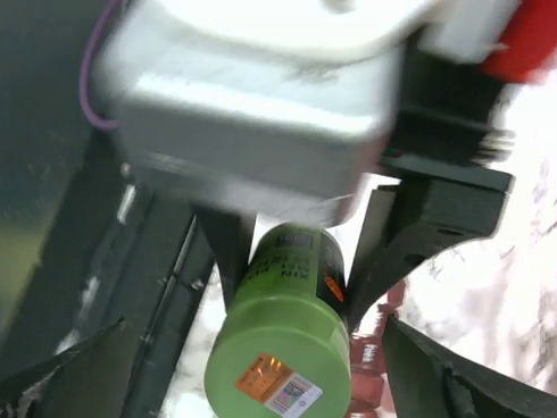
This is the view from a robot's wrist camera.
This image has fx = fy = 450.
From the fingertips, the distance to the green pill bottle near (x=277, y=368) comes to 14 millimetres.
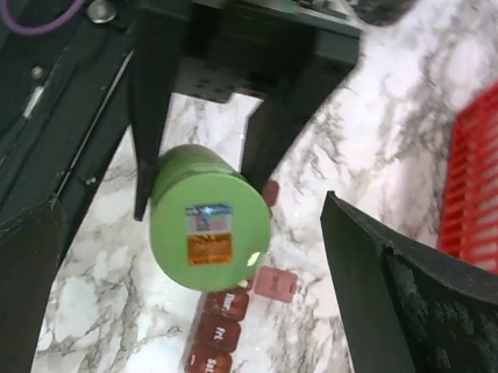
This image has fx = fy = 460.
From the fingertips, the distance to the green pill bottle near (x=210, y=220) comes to 32 millimetres.
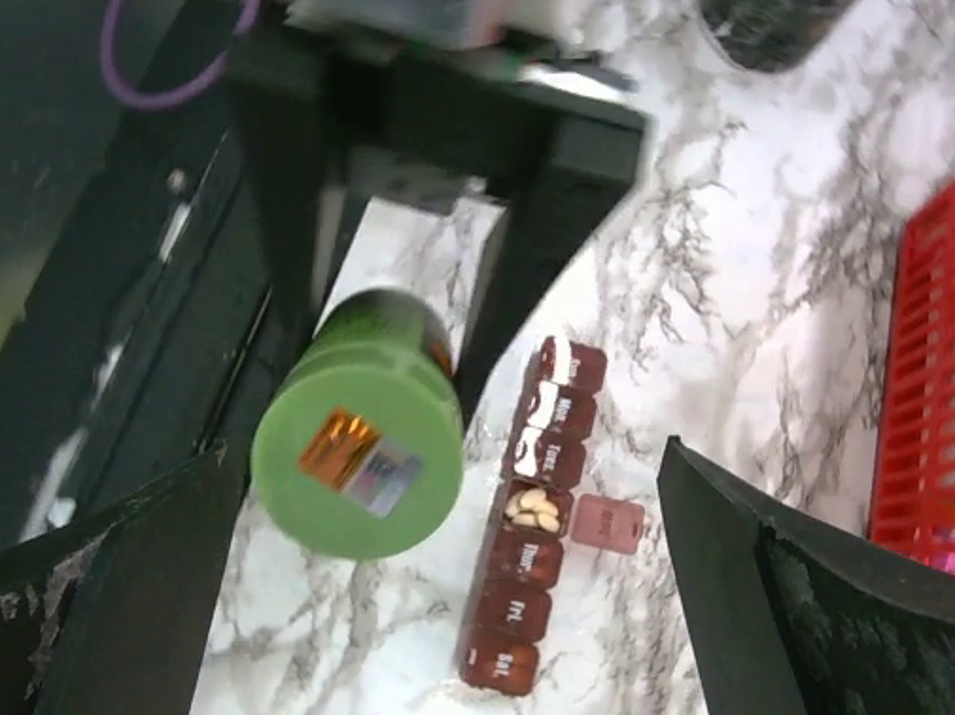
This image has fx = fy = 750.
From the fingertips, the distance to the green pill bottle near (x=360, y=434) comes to 30 millimetres.
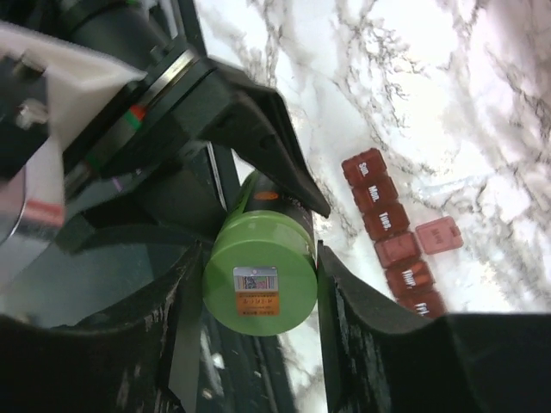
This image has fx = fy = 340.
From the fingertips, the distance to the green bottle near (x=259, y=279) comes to 16 millimetres.
